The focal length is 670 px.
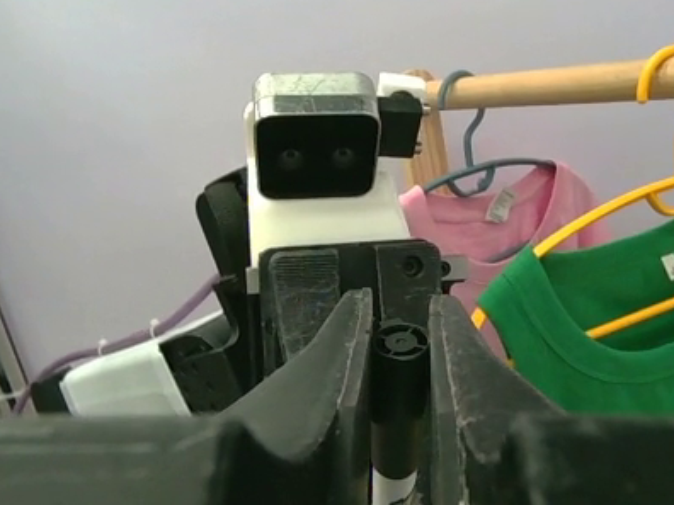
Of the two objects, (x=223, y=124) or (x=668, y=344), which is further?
(x=223, y=124)

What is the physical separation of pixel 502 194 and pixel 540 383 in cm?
25.0

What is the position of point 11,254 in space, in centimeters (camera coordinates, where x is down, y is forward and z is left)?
(0.1, 74.2, 34.0)

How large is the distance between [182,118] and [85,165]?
0.11 metres

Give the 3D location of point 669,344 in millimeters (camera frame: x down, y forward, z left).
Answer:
(66, 457, -238)

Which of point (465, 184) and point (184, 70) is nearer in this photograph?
point (465, 184)

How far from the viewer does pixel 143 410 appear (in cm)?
46.0

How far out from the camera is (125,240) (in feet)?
2.44

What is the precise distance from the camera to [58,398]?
0.53m

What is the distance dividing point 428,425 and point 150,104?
0.64 metres

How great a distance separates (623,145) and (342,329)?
734 mm

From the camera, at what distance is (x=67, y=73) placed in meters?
0.69

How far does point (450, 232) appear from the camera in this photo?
0.60 metres

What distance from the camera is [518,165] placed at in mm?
674

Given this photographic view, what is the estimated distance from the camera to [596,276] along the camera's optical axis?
1.431 ft

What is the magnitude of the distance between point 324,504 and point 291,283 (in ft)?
0.52

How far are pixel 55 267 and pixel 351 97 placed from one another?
61.1 cm

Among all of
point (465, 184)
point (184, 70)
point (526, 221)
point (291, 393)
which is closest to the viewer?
point (291, 393)

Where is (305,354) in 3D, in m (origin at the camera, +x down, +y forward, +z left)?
(0.016, 0.106, 0.005)

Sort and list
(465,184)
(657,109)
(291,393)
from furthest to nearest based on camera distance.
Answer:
(657,109) → (465,184) → (291,393)

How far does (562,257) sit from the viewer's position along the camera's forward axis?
42.5cm

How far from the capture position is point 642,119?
74.8 cm
